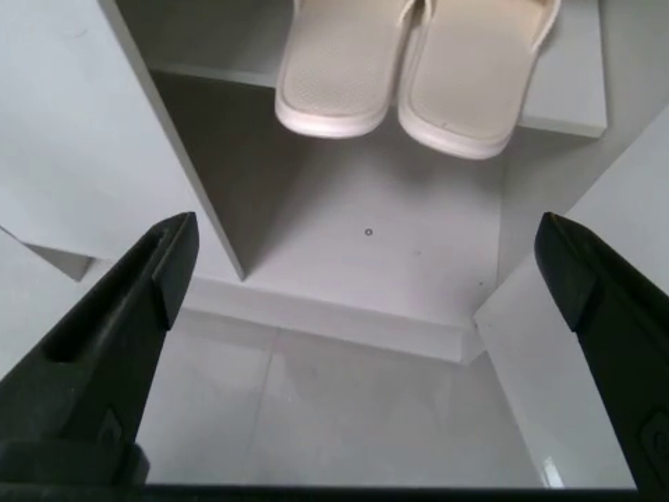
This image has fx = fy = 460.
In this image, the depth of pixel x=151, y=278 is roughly ten centimetres.
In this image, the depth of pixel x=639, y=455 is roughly eight centimetres.
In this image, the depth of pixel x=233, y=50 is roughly thirty-two centimetres.
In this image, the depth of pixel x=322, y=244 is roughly fifty-one centimetres.
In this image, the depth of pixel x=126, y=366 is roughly nine centimetres.
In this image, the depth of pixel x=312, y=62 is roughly thirty-one centimetres.
